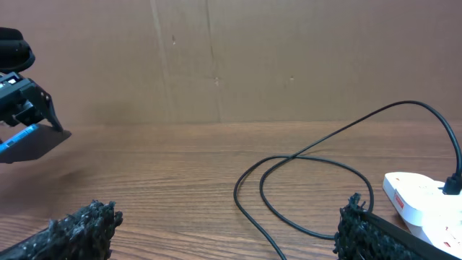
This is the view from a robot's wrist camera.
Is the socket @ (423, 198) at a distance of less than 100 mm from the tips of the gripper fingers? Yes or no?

no

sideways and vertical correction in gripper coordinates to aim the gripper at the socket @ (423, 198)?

right: 223 mm; down: 113 mm

